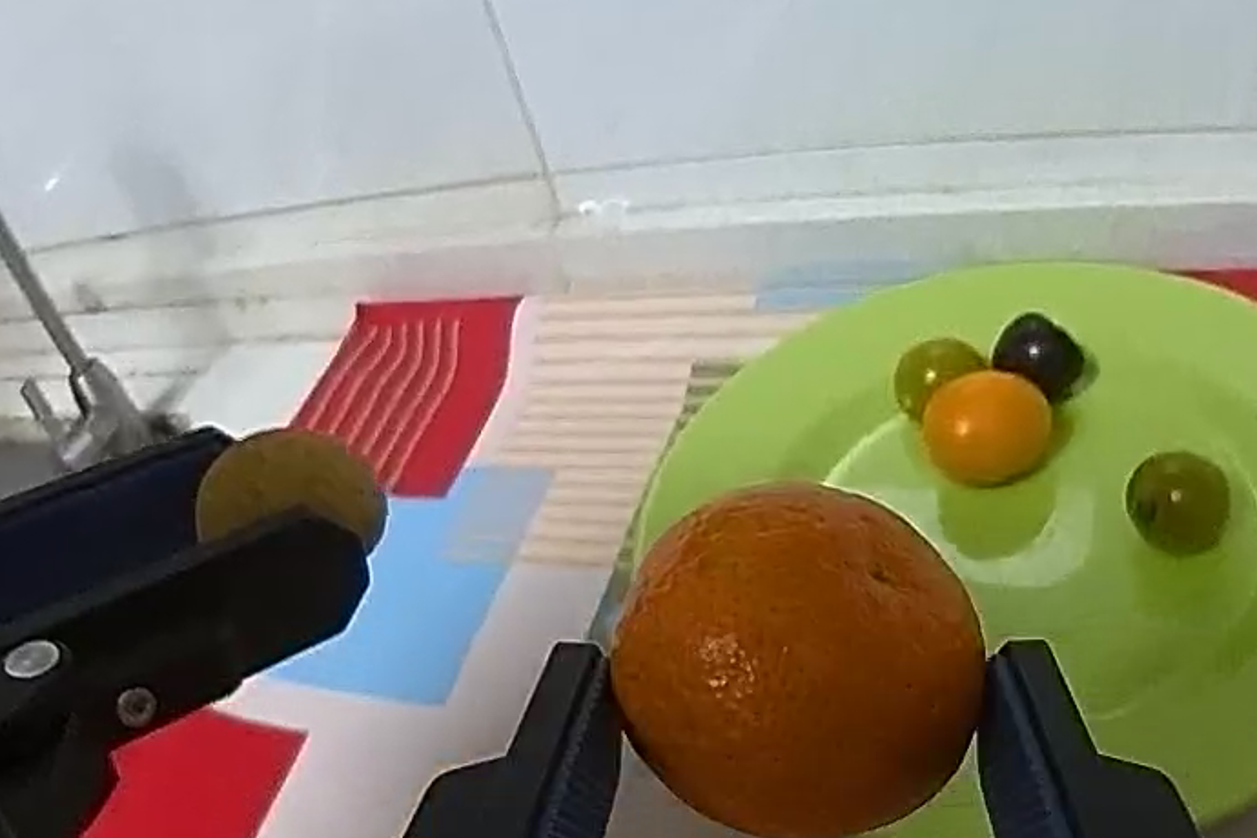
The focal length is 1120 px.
If the photo were mistakenly rotated 180 degrees and then flipped left-to-right, which side of centre would the small orange at pixel 988,427 be on, right or left?
right
Which direction, left or right, would the large orange at pixel 797,658 need to go to end up on the other side of the small orange at pixel 988,427 as seen by the camera?
right
Which side edge, left or right, would the green plate at pixel 1221,665 leave the frame through if it took the longest horizontal path out?
left
Plotting raw top-origin pixel (x, y) centers on a standard y-up chart, which point sits nearer the chart's top, the small orange at pixel 988,427 or the large orange at pixel 797,658?
the large orange
